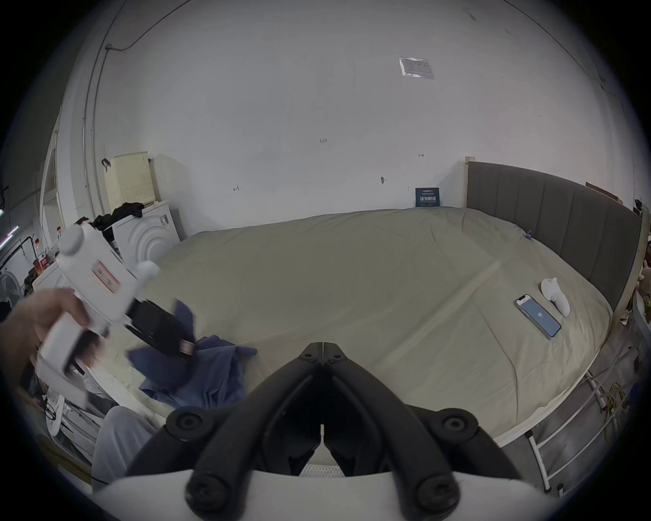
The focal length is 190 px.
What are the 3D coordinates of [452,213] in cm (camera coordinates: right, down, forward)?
(69.8, -26.3, 89.5)

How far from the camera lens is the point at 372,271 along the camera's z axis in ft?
1.704

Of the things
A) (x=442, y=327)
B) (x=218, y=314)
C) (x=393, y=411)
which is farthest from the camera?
(x=218, y=314)

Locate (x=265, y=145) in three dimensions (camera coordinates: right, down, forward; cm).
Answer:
(-38.2, -73.2, 104.0)

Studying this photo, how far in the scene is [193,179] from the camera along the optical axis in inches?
45.25

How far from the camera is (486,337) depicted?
264 mm

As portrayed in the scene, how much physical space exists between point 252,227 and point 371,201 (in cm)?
77.4

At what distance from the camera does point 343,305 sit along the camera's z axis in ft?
1.370

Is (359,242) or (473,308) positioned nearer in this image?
(473,308)

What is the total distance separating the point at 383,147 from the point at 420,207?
433 mm

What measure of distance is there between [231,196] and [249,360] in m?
1.215

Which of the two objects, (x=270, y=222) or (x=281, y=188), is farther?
(x=270, y=222)

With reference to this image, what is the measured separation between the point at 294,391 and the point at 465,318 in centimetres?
39.6

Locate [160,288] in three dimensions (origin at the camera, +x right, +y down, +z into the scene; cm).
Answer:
(-65.3, 11.1, 57.6)

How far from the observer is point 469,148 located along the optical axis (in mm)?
920

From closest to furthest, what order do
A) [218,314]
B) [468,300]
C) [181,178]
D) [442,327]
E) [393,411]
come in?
[393,411]
[442,327]
[468,300]
[218,314]
[181,178]

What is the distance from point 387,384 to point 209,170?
1525 mm

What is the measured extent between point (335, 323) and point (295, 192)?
100.1cm

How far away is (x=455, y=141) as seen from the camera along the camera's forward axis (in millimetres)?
920

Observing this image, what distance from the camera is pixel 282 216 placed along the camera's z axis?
125.3cm

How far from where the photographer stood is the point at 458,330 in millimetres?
298

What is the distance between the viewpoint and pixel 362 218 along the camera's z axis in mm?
964
